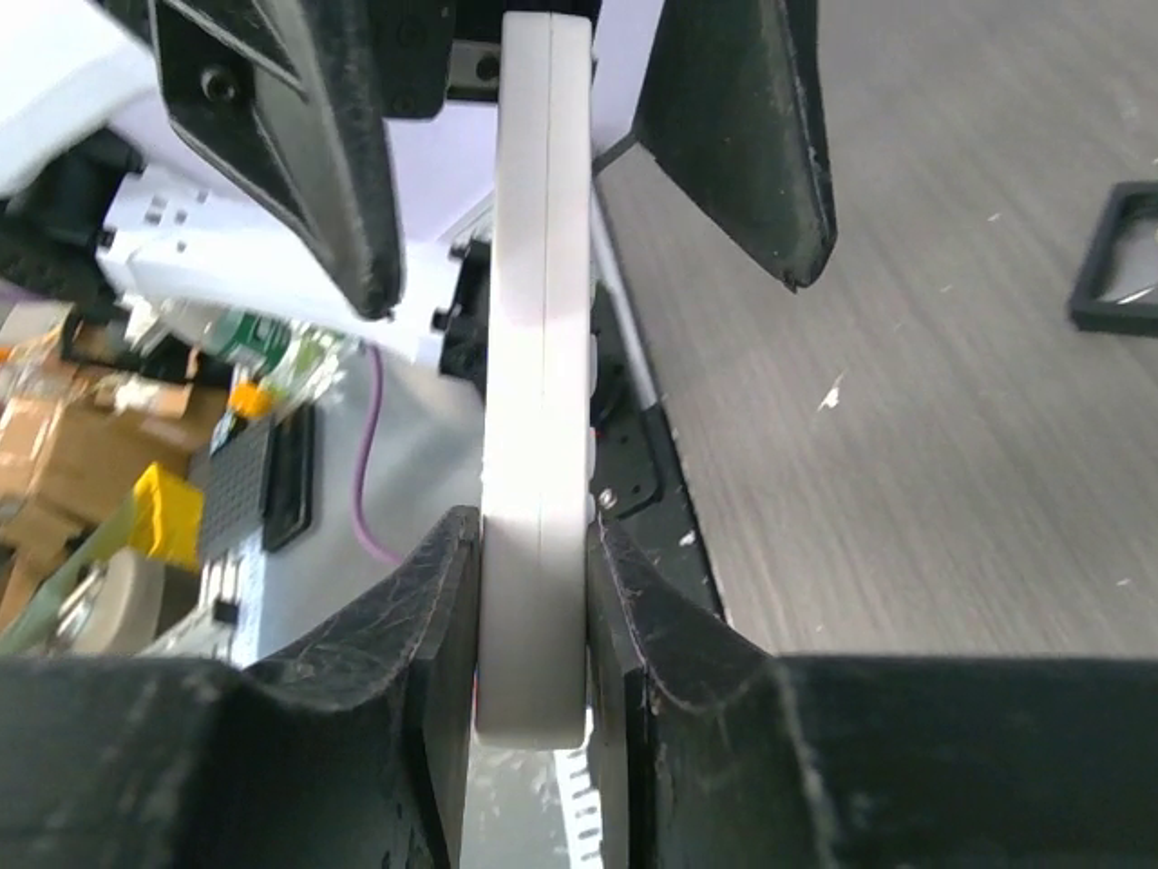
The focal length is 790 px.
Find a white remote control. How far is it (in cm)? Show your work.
Location: (536, 362)
Edges: (488, 378), (589, 382)
Span in pixels = √((589 − 488)² + (382 − 378)²) = 101 px
Physical span ≈ 1.9 cm
Depth = focal length × physical span / span in pixels = 790 × 1.9 / 101 = 14.9 cm
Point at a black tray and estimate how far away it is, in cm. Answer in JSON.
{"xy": [1104, 254], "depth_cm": 35.8}
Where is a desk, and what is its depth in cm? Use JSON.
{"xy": [956, 506], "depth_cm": 37.4}
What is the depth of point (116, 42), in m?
0.288
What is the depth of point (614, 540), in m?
0.124
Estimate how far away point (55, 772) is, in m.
0.031
